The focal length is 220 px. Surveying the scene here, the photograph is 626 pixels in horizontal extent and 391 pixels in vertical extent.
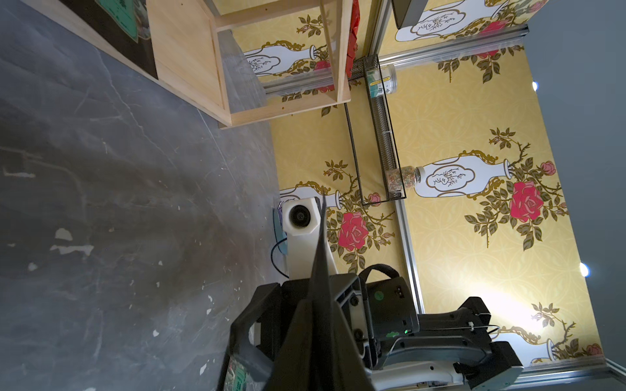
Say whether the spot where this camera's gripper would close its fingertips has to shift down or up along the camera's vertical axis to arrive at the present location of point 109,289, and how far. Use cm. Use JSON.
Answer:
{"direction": "down", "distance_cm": 1.9}

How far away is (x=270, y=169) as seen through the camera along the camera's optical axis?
676 mm

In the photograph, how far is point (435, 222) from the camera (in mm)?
756

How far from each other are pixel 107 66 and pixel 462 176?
905mm

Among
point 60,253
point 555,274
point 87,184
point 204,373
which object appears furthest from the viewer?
point 555,274

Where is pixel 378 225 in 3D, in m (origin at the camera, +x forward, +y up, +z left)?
(0.771, -0.117, -0.226)

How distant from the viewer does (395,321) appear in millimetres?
239

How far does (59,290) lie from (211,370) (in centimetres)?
19.2

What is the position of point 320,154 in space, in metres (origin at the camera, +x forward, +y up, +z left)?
(0.811, 0.122, -0.025)

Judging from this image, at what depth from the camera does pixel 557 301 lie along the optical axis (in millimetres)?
706

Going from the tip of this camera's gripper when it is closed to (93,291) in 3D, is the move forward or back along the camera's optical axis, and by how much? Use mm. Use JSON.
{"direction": "forward", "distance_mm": 56}

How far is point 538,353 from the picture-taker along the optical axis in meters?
0.697

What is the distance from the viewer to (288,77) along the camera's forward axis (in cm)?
79.8

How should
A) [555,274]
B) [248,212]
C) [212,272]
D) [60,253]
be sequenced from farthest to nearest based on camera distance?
[555,274]
[248,212]
[212,272]
[60,253]

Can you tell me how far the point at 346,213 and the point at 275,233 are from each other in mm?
287

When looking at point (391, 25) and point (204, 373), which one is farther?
point (391, 25)

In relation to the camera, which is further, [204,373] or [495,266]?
[495,266]

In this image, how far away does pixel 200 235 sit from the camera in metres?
0.279

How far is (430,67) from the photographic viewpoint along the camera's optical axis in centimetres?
80.9

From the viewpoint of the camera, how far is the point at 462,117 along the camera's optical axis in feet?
2.569

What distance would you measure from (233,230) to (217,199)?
0.063 metres

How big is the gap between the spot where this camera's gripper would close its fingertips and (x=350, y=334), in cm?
2.4

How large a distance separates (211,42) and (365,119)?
567 millimetres

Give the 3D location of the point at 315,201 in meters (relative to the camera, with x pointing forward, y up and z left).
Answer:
(0.213, -0.011, -0.001)

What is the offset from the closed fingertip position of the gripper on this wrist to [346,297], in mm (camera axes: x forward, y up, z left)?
(57, -20, -22)

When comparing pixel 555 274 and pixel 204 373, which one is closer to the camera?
pixel 204 373

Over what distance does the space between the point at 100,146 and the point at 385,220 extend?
2.435 ft
